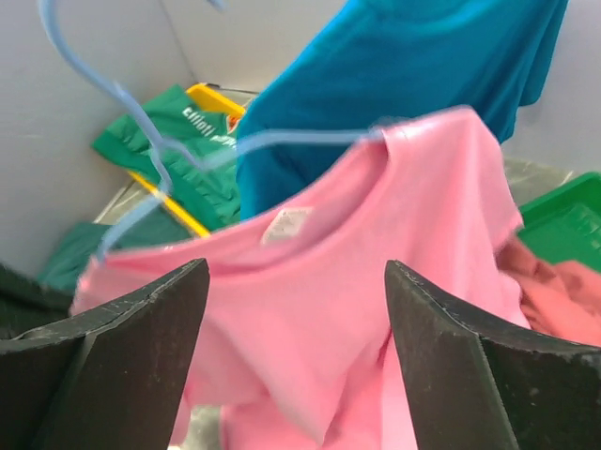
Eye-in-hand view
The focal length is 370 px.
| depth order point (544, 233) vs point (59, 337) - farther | point (544, 233) |
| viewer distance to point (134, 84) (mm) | 754 |
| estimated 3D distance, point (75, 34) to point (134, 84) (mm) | 145 |
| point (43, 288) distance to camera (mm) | 211 |
